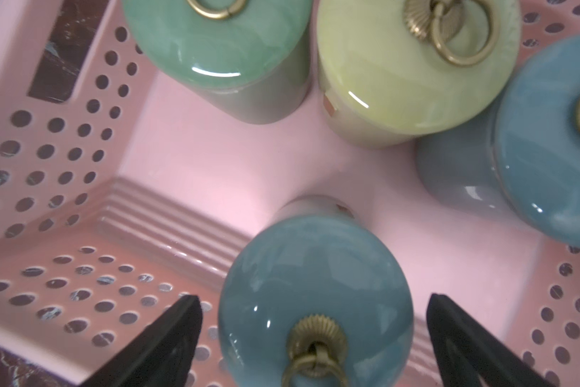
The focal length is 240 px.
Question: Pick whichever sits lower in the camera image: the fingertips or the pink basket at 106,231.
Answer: The fingertips.

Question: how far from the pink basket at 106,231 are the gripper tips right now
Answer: 0.181 m.

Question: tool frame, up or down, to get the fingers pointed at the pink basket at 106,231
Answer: Down.

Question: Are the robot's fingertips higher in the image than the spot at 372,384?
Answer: Yes.

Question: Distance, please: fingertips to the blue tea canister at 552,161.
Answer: 0.103 m.

